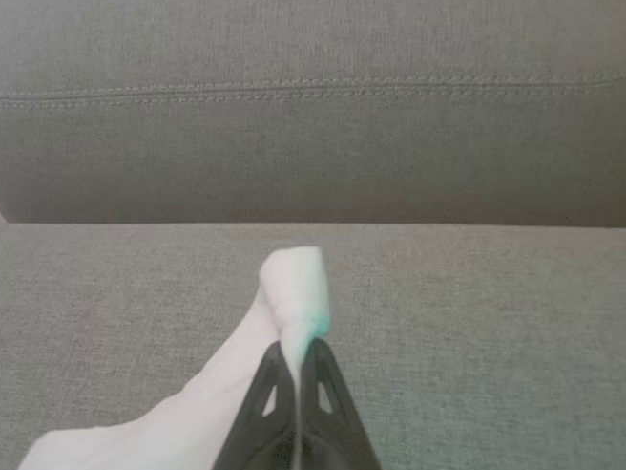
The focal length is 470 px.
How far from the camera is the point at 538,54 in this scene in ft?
1.015

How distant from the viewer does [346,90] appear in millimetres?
316

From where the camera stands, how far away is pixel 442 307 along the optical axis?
0.168m

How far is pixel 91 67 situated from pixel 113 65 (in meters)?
0.017

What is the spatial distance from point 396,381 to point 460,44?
239 millimetres

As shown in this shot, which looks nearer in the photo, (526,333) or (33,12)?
(526,333)

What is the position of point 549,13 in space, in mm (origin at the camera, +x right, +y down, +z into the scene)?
(144, -133, 316)

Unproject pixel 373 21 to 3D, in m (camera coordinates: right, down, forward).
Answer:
(0.037, -0.132, 0.323)

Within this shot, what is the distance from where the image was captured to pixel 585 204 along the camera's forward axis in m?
0.320

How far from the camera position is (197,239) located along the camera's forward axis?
0.204m

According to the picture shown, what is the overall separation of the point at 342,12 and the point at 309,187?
111mm

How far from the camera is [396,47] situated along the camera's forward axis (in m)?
0.317

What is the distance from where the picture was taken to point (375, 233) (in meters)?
0.201

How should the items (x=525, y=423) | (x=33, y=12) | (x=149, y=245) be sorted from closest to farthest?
1. (x=525, y=423)
2. (x=149, y=245)
3. (x=33, y=12)

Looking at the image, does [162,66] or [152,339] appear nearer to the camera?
[152,339]

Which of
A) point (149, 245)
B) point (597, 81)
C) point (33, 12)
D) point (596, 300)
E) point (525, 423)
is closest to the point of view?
point (525, 423)

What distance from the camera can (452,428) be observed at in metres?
0.137

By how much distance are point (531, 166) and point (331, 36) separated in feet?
0.495

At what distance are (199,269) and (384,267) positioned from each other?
0.074m

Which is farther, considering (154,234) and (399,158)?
(399,158)

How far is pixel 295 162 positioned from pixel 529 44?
15.8 centimetres

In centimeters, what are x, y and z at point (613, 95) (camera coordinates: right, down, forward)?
(18.3, -8.4, 30.9)

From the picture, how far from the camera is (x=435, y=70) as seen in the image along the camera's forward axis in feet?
1.024
